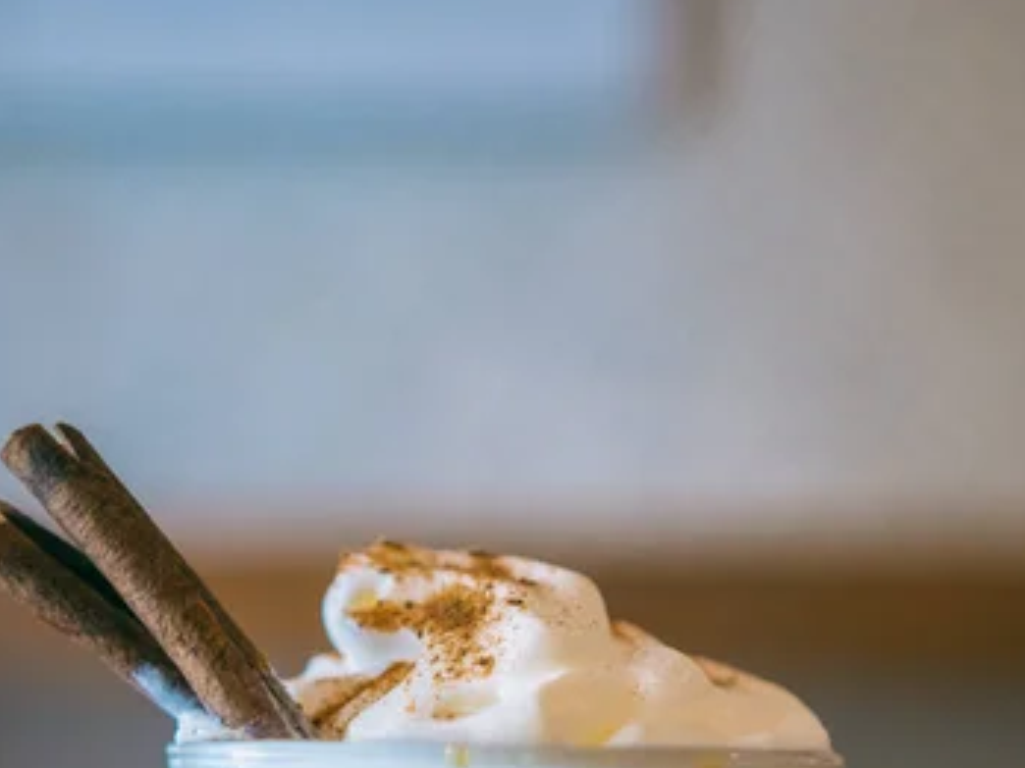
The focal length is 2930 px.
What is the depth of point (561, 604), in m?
0.36
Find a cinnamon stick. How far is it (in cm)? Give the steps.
Pixel: (154, 581)
Endpoints: (25, 428), (287, 737)
Size in pixels = sqrt((287 - 25)**2 + (737 - 428)**2) = 405 px
Real size ~ 4.8 cm
Distance = focal length * real size / size in pixels = 2930 * 4.8 / 405 = 34.7 cm
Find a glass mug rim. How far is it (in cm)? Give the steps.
Pixel: (499, 757)
Endpoints: (169, 751), (840, 763)
Size in pixels = sqrt((840 - 169)**2 + (763 - 751)**2) = 671 px
Real size ~ 7.6 cm
Distance = focal length * real size / size in pixels = 2930 * 7.6 / 671 = 33.2 cm
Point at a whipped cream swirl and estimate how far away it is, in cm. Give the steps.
Pixel: (519, 666)
Endpoints: (325, 625), (820, 725)
Size in pixels = sqrt((820 - 325)**2 + (725 - 625)**2) = 505 px
Real size ~ 6.1 cm
Distance = focal length * real size / size in pixels = 2930 * 6.1 / 505 = 35.4 cm
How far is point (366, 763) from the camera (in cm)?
32.9
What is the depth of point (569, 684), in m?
0.34
